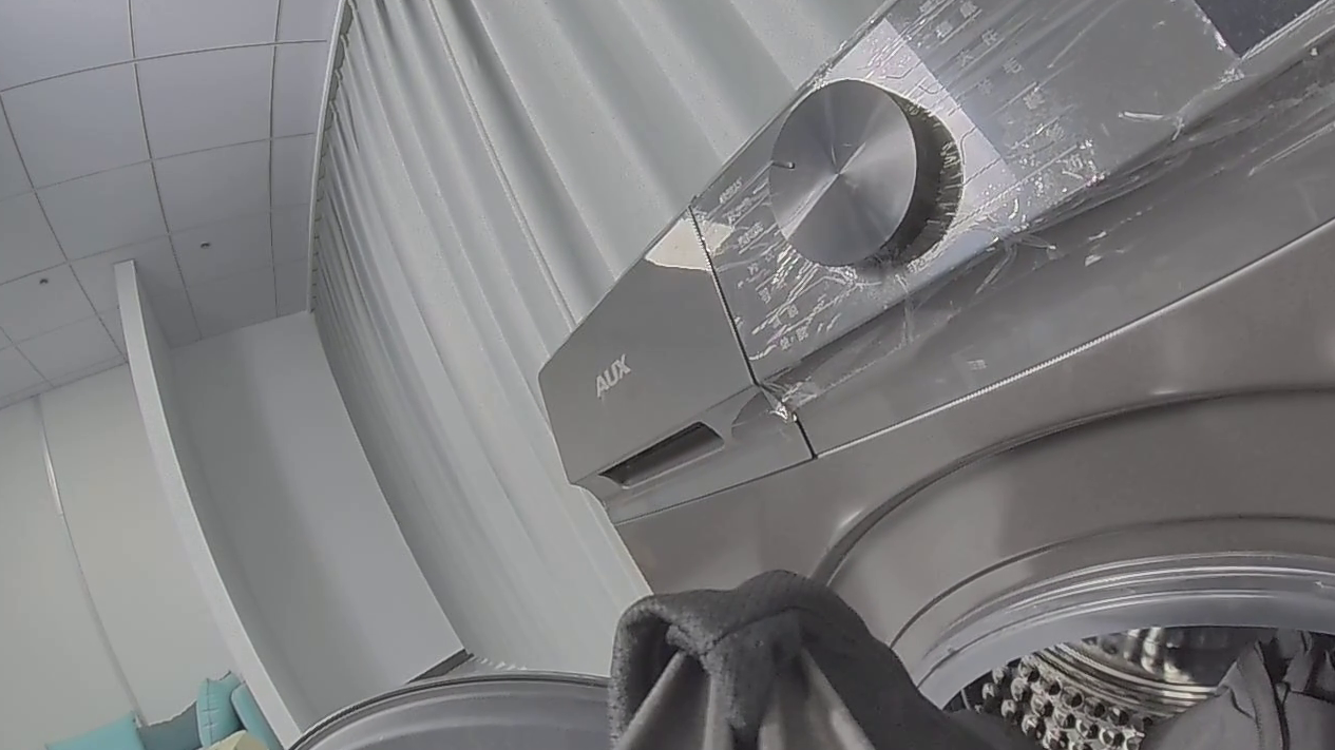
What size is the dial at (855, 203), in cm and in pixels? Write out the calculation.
True size ≈ 5.9 cm
Edge pixels: (833, 271), (893, 91)
Apparent size = √((893 − 833)² + (271 − 91)²) = 190 px
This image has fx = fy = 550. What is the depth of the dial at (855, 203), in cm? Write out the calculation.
Depth = focal length × true size / apparent size = 550 × 5.9 / 190 = 17.1 cm
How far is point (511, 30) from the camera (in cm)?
113.0
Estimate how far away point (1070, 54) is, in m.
0.124
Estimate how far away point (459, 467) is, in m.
2.060
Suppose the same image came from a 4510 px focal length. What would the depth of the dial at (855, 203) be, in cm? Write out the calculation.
Depth = focal length × true size / apparent size = 4510 × 5.9 / 190 = 140.0 cm
